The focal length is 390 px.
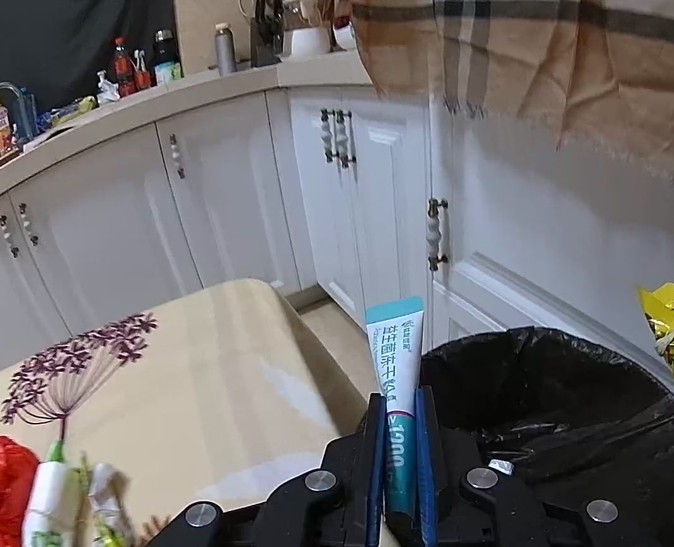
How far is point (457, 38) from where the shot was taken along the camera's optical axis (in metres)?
0.336

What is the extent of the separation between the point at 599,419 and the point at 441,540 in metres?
0.315

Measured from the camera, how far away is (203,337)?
0.847ft

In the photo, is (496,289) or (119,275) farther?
(119,275)

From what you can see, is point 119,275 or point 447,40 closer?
point 447,40

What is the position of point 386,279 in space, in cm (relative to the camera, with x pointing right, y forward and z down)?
(10.3, 80.6, 1.3)

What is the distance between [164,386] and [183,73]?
1.428 meters

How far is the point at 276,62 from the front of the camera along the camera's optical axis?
1.157 metres

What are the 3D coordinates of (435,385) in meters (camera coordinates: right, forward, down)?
(0.083, 0.313, 0.095)

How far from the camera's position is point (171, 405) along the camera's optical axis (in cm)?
20.8

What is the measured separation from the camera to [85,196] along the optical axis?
822mm

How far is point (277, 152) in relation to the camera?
40.32 inches

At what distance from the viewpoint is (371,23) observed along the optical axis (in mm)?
391

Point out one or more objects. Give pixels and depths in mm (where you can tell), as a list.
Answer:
- plaid scarf (647,42): 171 mm
- yellow wrapper (669,327): 126 mm
- red bag (2,510)
- black bag (559,390): 309 mm
- floral cloth (192,377): 225 mm

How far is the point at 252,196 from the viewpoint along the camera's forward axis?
3.447 feet

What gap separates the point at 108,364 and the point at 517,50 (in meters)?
0.418

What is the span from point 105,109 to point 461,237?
135.7cm
